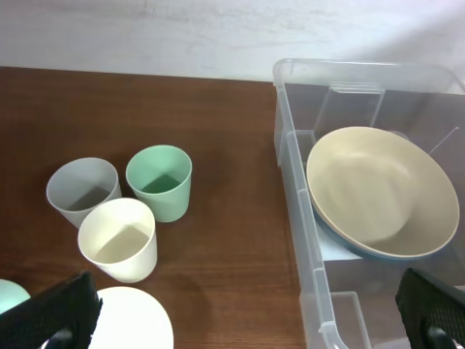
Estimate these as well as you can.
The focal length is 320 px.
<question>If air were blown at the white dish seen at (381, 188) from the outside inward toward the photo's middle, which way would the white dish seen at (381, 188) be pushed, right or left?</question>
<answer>Left</answer>
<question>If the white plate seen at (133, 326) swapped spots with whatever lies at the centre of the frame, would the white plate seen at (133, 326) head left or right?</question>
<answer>Right</answer>
